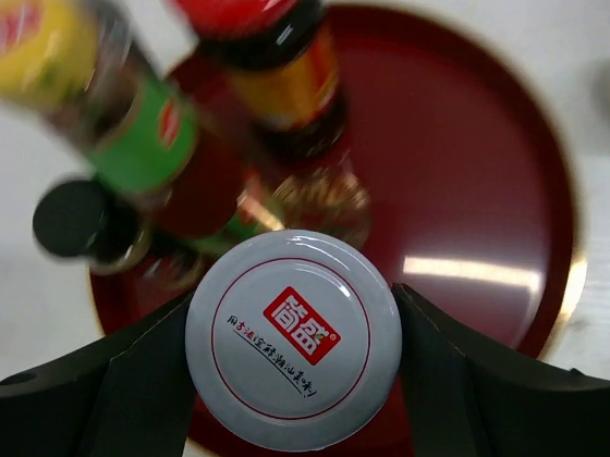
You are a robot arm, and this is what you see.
How far away does the spot at pixel column 132, row 235 sit from the point where this was shot, in m? Digits only. -> 0.208
Is the spot at pixel column 582, row 44 less than 0.14 meters out from the lens? (Y/N) -> N
Which is nearer to the camera, would you say: the spot at pixel column 290, row 368 or the spot at pixel column 534, row 420? -> spot at pixel column 534, row 420
Camera distance of the spot at pixel column 465, row 448, in m? Digits only. -> 0.073
